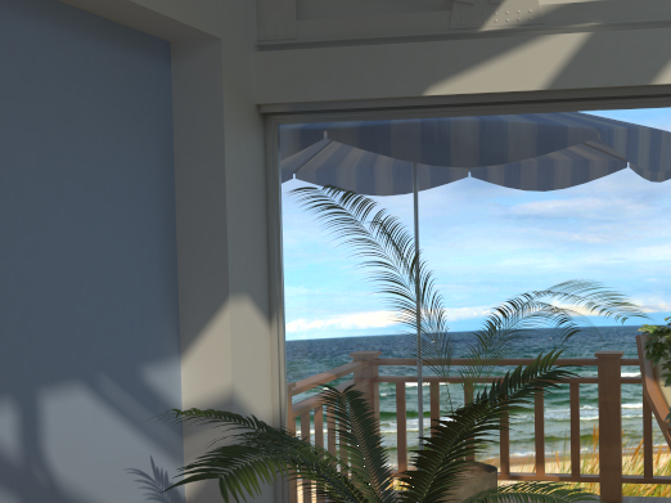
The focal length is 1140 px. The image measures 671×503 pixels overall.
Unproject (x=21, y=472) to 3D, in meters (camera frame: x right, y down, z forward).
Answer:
(-0.88, 0.63, 3.31)

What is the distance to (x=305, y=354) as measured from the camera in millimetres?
4597

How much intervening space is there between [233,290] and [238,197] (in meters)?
0.35

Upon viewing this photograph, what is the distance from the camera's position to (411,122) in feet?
14.6

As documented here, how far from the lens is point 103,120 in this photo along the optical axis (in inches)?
150

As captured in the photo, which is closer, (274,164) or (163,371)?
(163,371)

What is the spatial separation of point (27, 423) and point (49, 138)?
843 millimetres

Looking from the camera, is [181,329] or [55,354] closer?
[55,354]

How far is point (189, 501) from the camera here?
4.30 meters

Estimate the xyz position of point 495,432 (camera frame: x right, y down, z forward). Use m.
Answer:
(0.62, 0.70, 4.36)

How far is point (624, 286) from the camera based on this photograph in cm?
420

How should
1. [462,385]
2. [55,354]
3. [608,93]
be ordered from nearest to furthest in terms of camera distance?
[55,354]
[608,93]
[462,385]

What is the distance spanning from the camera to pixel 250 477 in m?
2.95

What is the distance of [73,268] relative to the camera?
3611 mm

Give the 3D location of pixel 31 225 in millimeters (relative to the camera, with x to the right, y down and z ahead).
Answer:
(-870, -72, 3402)

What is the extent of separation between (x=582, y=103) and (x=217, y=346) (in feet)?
5.35

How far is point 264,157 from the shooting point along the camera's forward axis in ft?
15.1

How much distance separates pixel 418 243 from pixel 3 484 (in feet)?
6.11

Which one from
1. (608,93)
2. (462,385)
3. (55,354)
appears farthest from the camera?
(462,385)

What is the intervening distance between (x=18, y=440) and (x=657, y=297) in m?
2.29

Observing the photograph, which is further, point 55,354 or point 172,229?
point 172,229

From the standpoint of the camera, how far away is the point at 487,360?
14.3 feet

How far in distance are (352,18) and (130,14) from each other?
3.21ft
